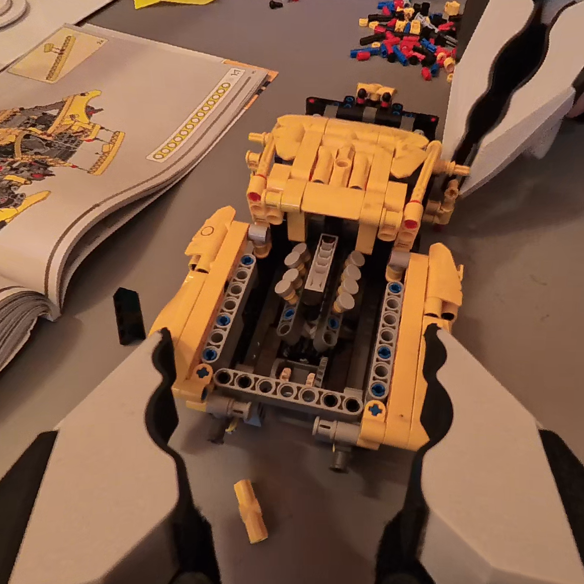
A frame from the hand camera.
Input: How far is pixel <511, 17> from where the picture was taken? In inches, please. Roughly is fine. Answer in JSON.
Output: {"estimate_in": 9}
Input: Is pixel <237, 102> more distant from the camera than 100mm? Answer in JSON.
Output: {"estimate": true}
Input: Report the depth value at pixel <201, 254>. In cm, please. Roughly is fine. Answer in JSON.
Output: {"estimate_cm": 18}
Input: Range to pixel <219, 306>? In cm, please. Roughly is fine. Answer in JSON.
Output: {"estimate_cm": 17}
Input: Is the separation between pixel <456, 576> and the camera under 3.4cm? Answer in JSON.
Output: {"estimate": false}
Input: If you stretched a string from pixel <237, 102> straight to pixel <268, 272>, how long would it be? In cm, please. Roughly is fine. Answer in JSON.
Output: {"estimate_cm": 20}
